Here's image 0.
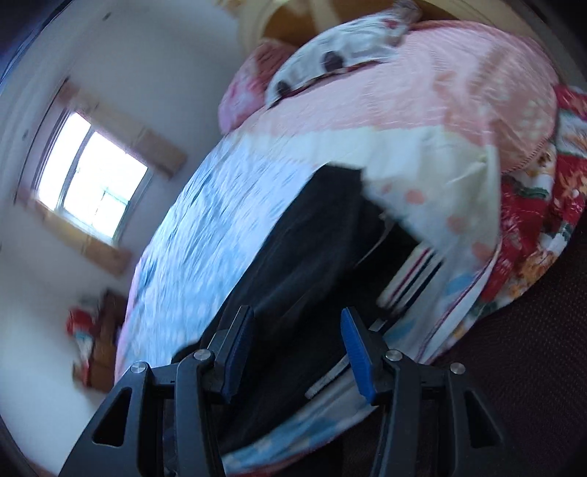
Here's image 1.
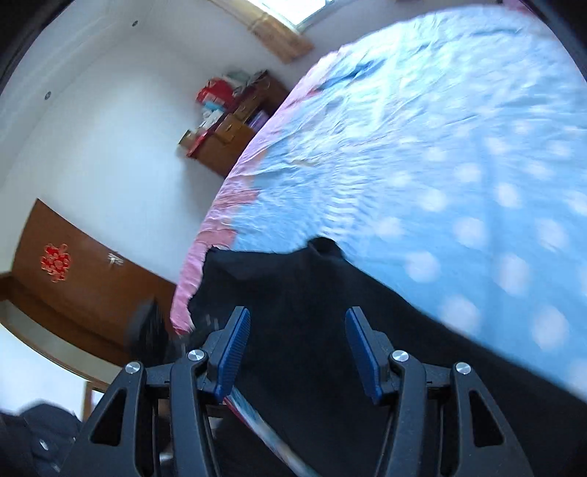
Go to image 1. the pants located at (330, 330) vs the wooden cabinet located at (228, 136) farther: the wooden cabinet
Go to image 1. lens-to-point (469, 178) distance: 0.17 m
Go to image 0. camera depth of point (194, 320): 0.38 m
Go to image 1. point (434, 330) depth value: 0.14 m
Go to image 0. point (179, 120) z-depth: 1.78 m
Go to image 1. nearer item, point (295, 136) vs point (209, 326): point (209, 326)
